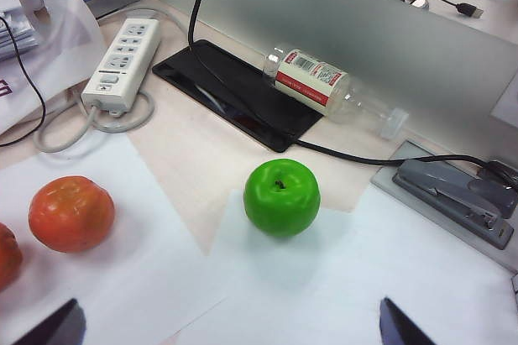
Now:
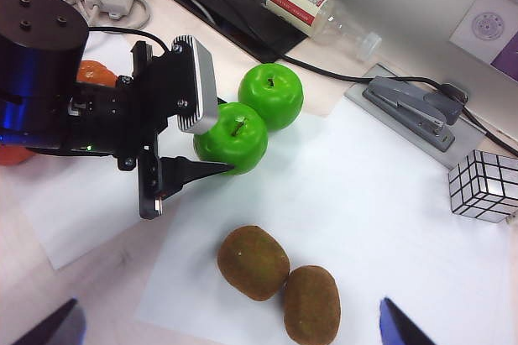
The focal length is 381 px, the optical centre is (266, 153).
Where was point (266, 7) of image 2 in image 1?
[276, 88]
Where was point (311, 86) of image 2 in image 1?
[331, 174]
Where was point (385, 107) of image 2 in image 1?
[422, 194]
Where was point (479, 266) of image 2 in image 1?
out of view
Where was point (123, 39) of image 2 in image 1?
[125, 137]
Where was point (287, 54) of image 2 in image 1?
[301, 138]
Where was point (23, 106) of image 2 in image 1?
moved
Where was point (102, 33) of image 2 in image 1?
[102, 133]
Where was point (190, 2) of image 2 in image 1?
[195, 89]
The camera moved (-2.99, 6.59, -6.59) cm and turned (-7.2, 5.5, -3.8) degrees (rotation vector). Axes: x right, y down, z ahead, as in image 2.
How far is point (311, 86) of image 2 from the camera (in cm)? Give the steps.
Match in image 1: (331, 174)
Lens distortion: small
Without the rotation = (331, 174) rotated by (7.2, -5.5, 3.8) degrees = (294, 129)
Parallax in y = 129 - 86 = 43 px
Pixels from centre = 129 - 153 = -24 px
Depth = (focal length · move down - pixels from centre · move ahead) / parallax = (381 · 6.59 - (-24) · (-6.59)) / 43 = (2510.79 - 158.16) / 43 = 2352.63 / 43 = 54.7 cm
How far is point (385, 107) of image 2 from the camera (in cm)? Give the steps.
Match in image 1: (422, 194)
Lens distortion: small
Without the rotation = (422, 194) rotated by (7.2, -5.5, 3.8) degrees = (379, 154)
Parallax in y = 154 - 107 = 47 px
Pixels from centre = 154 - 153 = 1 px
Depth = (focal length · move down - pixels from centre · move ahead) / parallax = (381 · 6.59 - 1 · (-6.59)) / 47 = (2510.79 - (-6.59)) / 47 = 2517.38 / 47 = 53.6 cm
